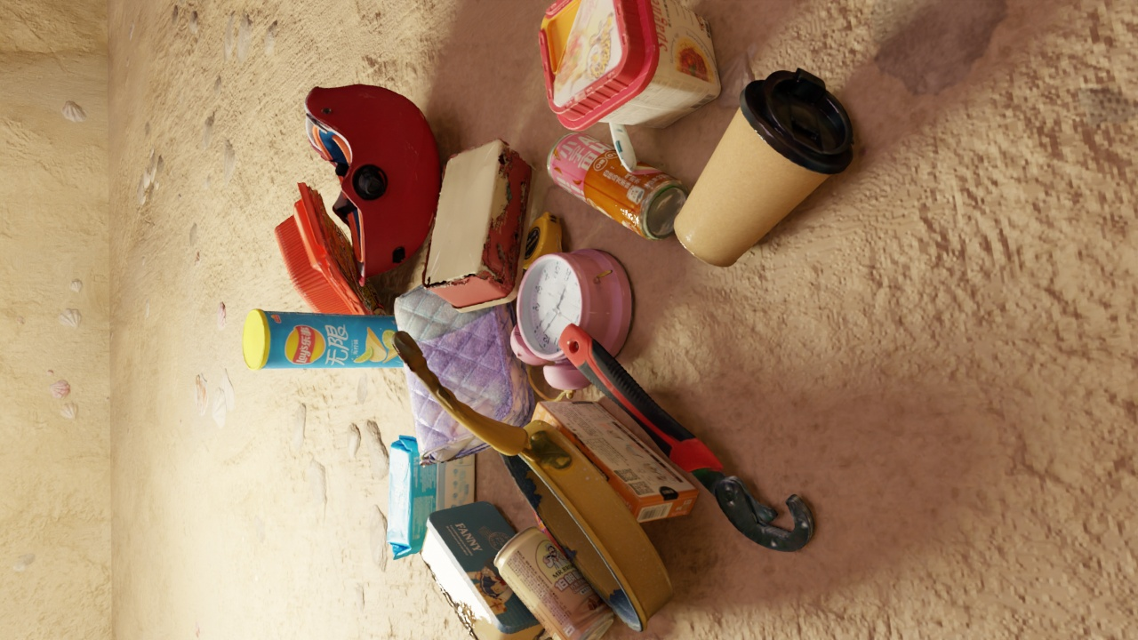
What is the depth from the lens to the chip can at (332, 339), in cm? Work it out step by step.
Edges: (241, 340), (393, 338)
Actual size parallel to the image plane ≈ 18.5 cm
Size in pixels = √((393 - 241)² + (340 - 338)²) = 152 px
Focal length ≈ 820 px
Depth = focal length × actual size / size in pixels = 820 × 18.5 / 152 = 99.8 cm
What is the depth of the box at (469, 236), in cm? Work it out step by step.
Edges: (498, 139), (463, 311)
Actual size parallel to the image plane ≈ 18.1 cm
Size in pixels = √((498 - 463)² + (311 - 139)²) = 176 px
Depth = focal length × actual size / size in pixels = 820 × 18.1 / 176 = 84.3 cm
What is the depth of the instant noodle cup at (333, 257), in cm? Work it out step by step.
Edges: (298, 182), (367, 314)
Actual size parallel to the image plane ≈ 19.6 cm
Size in pixels = √((367 - 298)² + (314 - 182)²) = 149 px
Depth = focal length × actual size / size in pixels = 820 × 19.6 / 149 = 107.9 cm
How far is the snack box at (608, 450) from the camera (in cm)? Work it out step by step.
Edges: (562, 400), (681, 516)
Actual size parallel to the image plane ≈ 14.8 cm
Size in pixels = √((681 - 562)² + (516 - 400)²) = 166 px
Depth = focal length × actual size / size in pixels = 820 × 14.8 / 166 = 73.1 cm
